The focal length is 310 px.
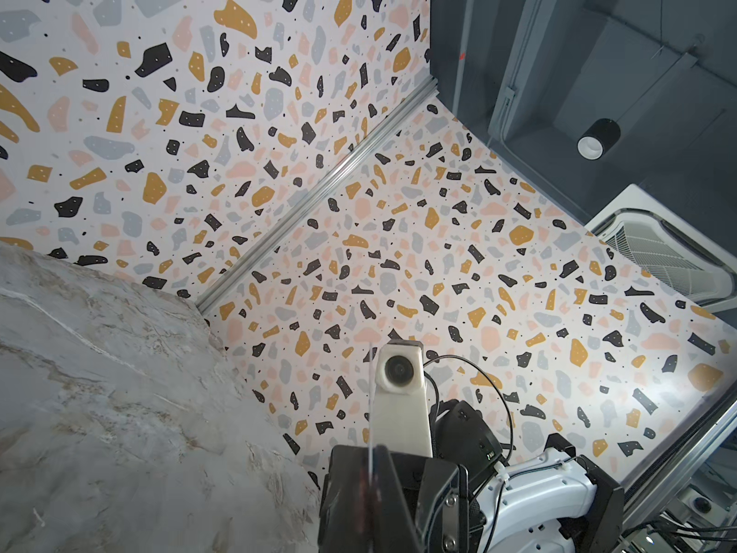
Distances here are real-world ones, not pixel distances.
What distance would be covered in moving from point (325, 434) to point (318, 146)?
2.281 ft

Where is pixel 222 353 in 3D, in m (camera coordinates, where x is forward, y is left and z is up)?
(0.767, 0.362, -0.181)

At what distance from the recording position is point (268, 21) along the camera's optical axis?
557 millimetres

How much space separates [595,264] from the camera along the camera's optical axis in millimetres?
802

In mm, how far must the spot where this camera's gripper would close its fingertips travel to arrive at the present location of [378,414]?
143

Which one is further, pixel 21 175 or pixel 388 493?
pixel 21 175

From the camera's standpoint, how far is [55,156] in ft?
1.530

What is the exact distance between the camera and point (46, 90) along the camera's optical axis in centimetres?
42.0

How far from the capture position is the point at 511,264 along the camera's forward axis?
0.831 meters

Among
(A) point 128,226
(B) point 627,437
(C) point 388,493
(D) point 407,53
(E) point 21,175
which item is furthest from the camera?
(D) point 407,53

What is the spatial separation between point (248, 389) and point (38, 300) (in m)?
0.417

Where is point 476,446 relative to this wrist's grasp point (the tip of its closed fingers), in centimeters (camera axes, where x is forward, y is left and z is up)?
(18.9, -10.0, -9.2)

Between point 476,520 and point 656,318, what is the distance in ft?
2.413

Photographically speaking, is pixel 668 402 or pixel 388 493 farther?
pixel 668 402

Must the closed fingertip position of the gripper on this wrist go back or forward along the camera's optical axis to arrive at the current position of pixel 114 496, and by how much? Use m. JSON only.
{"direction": "forward", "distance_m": 0.235}

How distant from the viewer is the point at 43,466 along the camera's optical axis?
294 mm

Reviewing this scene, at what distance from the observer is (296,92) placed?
68.6cm

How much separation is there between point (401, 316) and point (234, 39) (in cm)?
63.7

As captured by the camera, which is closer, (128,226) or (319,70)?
(128,226)

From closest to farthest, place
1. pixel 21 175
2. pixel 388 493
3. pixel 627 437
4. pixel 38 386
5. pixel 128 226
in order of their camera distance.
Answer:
pixel 388 493, pixel 38 386, pixel 21 175, pixel 128 226, pixel 627 437

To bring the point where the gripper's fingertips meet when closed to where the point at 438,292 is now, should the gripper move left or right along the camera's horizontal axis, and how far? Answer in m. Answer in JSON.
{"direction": "right", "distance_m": 0.189}

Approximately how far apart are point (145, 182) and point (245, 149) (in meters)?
0.203

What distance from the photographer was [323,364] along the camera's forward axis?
827 mm

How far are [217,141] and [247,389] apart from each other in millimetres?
518

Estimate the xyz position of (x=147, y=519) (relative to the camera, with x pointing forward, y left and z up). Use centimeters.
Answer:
(33.6, 24.8, -25.4)

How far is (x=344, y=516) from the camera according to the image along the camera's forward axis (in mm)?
66

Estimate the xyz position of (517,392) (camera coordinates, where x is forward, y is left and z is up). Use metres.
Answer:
(0.746, -0.364, -0.266)
